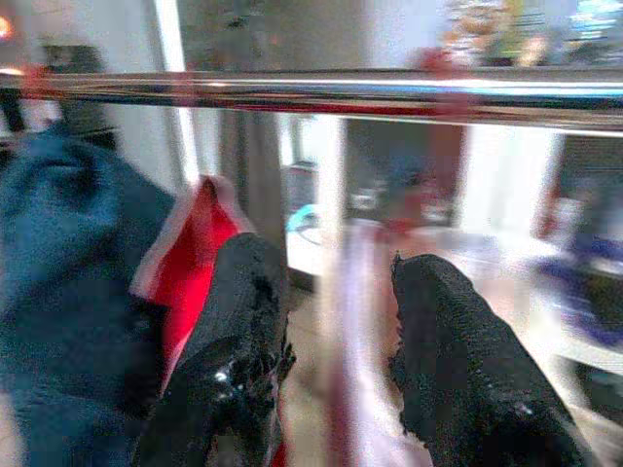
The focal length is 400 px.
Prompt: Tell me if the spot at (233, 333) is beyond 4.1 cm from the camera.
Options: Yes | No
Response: Yes

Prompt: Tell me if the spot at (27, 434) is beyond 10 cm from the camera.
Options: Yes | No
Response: Yes

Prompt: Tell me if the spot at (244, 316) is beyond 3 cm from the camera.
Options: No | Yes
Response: Yes

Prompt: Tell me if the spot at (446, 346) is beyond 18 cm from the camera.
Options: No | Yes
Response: No

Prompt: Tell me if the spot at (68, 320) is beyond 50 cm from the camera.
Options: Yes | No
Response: No

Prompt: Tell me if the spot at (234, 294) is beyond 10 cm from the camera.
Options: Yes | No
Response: No

